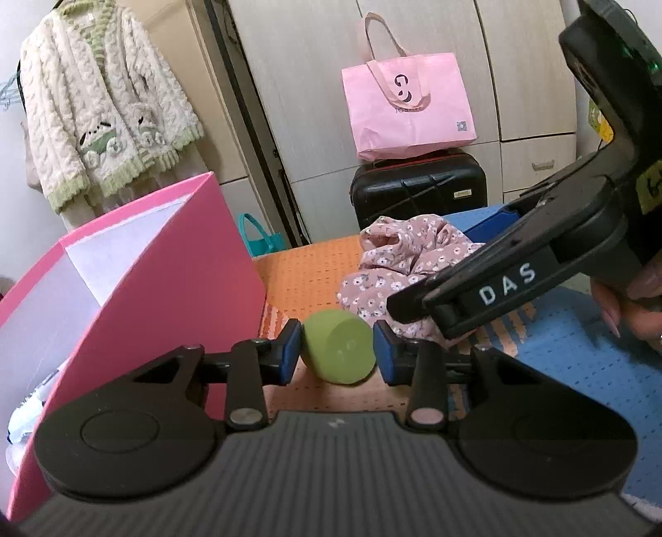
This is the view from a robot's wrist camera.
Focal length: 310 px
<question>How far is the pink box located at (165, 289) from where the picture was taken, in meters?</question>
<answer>Its depth is about 0.122 m.</answer>
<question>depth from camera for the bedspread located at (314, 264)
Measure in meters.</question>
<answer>0.272 m from the camera.</answer>
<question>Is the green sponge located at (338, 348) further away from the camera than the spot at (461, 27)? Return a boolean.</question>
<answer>false</answer>
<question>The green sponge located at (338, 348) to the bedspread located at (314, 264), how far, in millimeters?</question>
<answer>Straight line: 134 mm.</answer>
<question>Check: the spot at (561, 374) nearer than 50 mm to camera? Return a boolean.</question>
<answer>false</answer>
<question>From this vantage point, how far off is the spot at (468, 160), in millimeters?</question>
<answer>Maybe 721 mm.</answer>
